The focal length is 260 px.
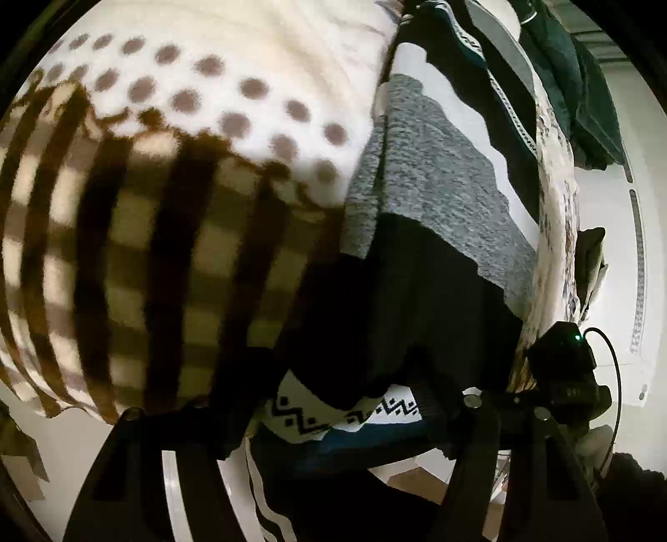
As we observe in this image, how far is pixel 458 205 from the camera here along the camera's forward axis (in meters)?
0.14

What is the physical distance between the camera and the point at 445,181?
0.14 m

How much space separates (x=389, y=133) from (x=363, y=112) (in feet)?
0.06

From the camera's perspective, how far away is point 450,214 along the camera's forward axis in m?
0.14

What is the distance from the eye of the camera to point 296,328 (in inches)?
4.32

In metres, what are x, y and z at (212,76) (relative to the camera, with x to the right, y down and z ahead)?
(-0.047, -0.080, 0.068)

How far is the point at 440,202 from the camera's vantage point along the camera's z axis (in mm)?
134

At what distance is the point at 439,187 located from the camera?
133 millimetres

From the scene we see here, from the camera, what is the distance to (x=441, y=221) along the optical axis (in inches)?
5.26

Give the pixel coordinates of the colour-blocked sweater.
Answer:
(434, 234)

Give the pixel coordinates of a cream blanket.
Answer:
(179, 200)

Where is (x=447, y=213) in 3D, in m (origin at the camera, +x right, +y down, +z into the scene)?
(0.067, -0.038, 0.135)

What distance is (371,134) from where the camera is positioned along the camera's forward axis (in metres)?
0.11
